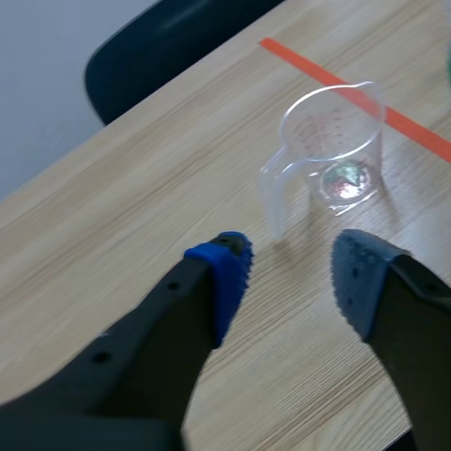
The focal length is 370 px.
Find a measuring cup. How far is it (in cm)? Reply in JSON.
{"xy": [331, 129], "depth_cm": 37.9}
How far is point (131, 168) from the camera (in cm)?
52.7
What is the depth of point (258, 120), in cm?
48.9
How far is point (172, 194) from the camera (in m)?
0.471
